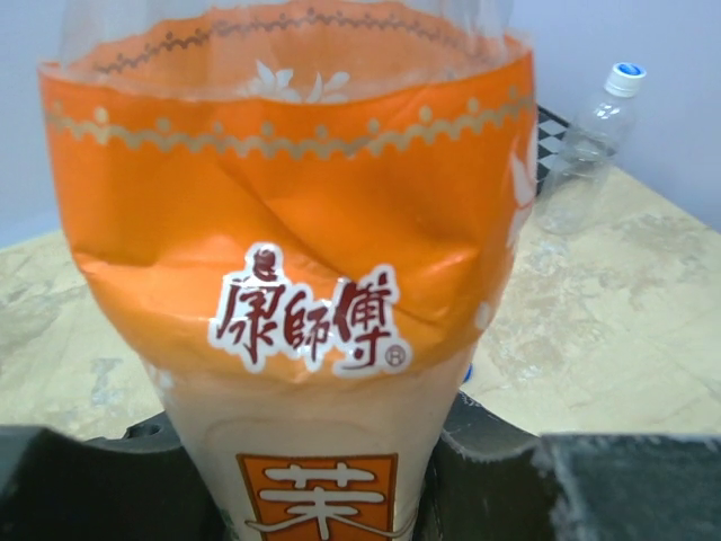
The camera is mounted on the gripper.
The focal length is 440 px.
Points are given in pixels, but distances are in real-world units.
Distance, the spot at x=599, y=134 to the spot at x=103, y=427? 59.2 centimeters
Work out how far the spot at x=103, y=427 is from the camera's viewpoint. 41.4 centimeters
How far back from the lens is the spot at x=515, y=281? 53.0 centimeters
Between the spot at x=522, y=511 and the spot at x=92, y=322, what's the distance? 56.2 centimeters
